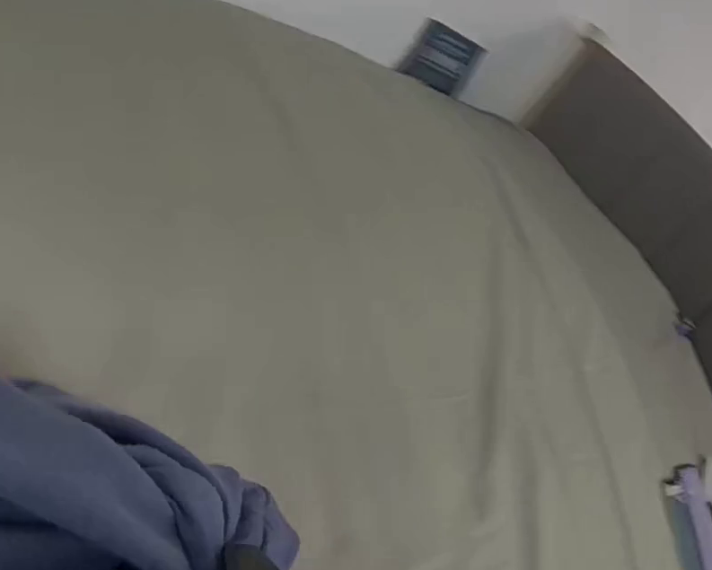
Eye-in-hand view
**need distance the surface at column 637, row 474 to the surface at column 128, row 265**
Approx. 59.4 centimeters

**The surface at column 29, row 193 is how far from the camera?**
Approx. 26.0 centimeters

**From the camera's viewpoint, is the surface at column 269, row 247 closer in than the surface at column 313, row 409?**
No

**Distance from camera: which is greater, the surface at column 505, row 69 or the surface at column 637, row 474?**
The surface at column 505, row 69

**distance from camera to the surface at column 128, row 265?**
Approx. 27.5 centimeters

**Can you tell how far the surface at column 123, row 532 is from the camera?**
Approx. 9.4 centimeters

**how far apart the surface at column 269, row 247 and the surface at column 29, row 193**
Approx. 17.1 centimeters

